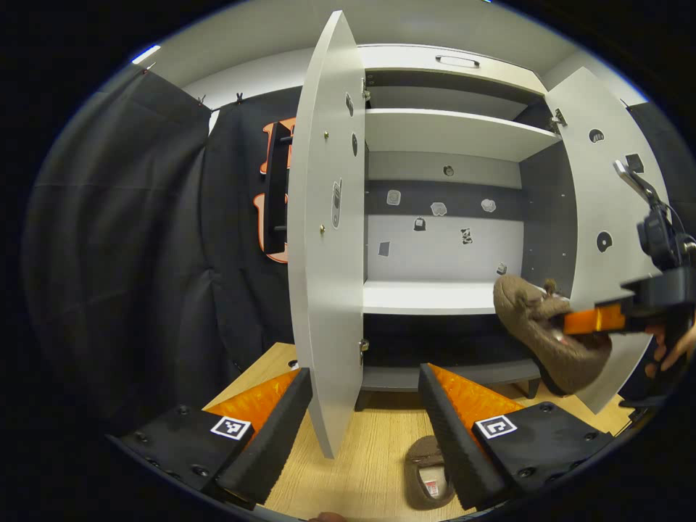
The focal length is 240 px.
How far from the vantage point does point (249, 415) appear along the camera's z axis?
0.268 feet

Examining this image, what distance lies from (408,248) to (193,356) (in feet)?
3.312

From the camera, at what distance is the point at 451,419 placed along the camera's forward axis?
0.074 m

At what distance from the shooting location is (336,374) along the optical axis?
8.91 inches

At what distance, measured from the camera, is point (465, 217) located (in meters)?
0.626

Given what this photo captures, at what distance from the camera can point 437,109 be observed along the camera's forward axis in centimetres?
59.2

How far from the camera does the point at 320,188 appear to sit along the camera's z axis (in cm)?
18.2

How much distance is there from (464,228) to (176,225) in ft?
3.543

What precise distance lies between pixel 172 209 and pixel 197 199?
0.418 ft

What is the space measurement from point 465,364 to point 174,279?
106.6 centimetres

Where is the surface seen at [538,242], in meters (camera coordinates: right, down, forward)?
(0.551, -0.064, 0.505)

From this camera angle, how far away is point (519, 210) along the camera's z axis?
0.585m

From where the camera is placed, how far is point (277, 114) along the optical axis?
0.833 metres

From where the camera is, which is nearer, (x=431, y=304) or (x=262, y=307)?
(x=431, y=304)

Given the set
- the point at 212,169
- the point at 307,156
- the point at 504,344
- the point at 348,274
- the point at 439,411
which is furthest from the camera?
the point at 212,169

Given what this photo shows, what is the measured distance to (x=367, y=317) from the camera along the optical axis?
67.3cm

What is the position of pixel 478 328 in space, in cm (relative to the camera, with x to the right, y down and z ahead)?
(41.0, 24.5, 61.9)

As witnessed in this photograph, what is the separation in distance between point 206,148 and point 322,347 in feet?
3.733

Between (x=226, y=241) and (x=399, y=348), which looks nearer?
(x=399, y=348)

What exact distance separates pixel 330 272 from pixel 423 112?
1.582 ft

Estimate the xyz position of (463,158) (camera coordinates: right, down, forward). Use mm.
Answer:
(362, -376, 605)

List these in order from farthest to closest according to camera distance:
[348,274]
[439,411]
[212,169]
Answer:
1. [212,169]
2. [348,274]
3. [439,411]

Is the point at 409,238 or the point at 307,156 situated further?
the point at 409,238
